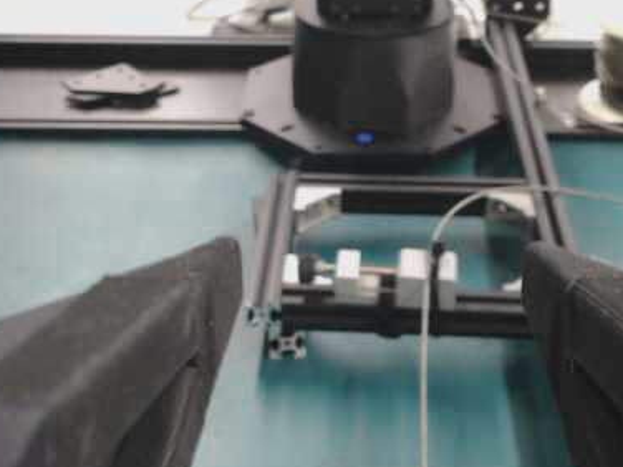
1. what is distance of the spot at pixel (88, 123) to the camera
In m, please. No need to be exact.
0.82 m.
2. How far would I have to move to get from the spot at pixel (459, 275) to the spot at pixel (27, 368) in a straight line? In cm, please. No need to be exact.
56 cm.
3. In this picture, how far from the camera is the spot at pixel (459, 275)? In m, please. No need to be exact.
0.65 m.
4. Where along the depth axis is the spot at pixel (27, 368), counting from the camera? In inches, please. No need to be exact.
4 in.
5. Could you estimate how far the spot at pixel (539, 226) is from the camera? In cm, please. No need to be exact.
63 cm.
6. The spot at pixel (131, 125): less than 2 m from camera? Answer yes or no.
Yes.
